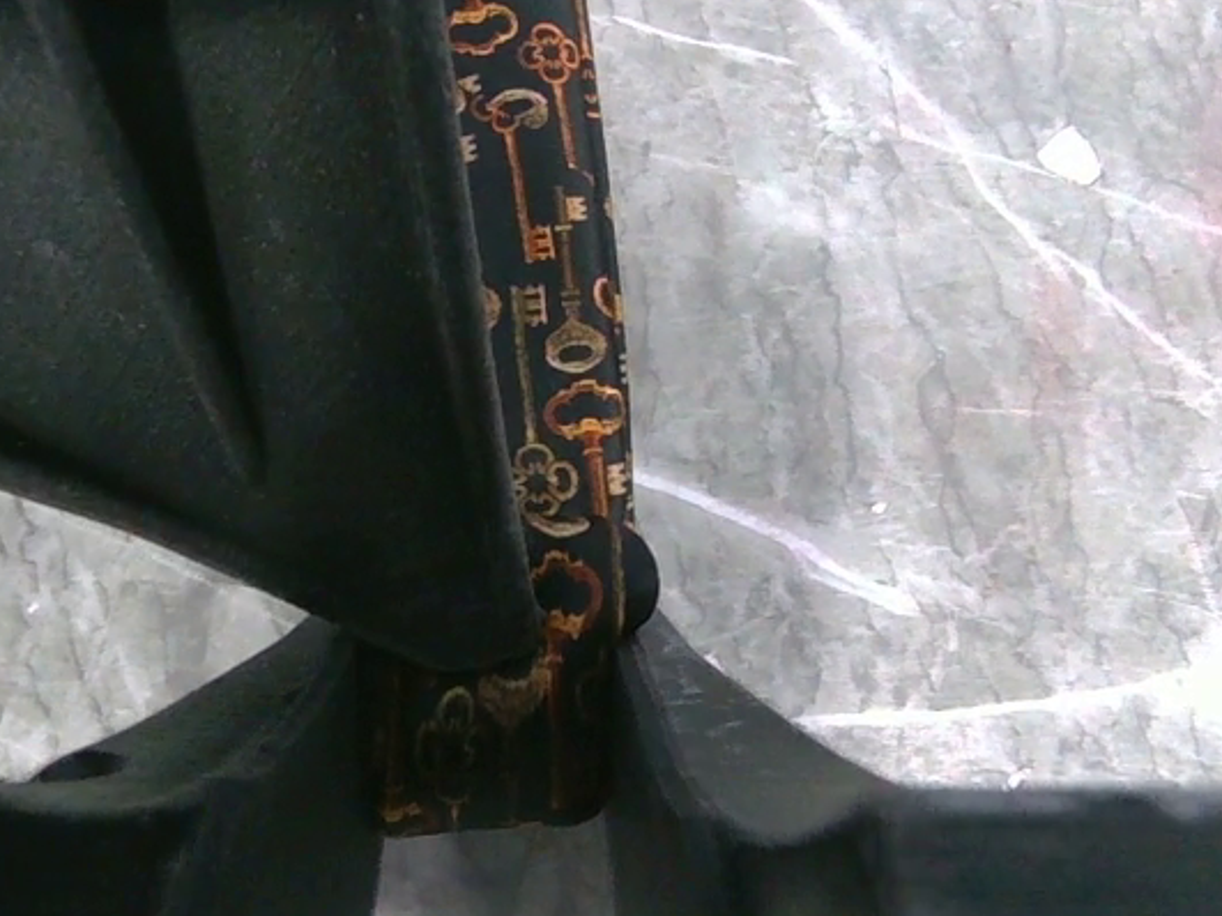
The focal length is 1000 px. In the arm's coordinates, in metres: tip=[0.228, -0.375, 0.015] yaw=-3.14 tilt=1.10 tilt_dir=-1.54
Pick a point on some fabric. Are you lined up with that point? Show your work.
Fabric: at (489, 742)
Spot straight below the gripper: (504, 589)
Error right in the picture ~ 0.001 m
Error up in the picture ~ -0.021 m
Picture right, in the arm's axes = (cos(yaw), sin(yaw)) = (cos(-3.14), sin(-3.14)) = (-1.000, -0.002)
Picture up, in the arm's axes = (-sin(yaw), cos(yaw)) = (0.002, -1.000)
Move = error right * picture right + error up * picture up = 0.001 * (-1.000, -0.002) + (-0.021) * (0.002, -1.000) = (-0.001, 0.021) m
Target = tip + move = (0.228, -0.375) + (-0.001, 0.021) = (0.227, -0.354) m
Distance to move = sqrt((-0.001)**2 + 0.021**2) = 0.021 m
Lined up (within 0.02 m)? 0.021 >= 0.02, so no
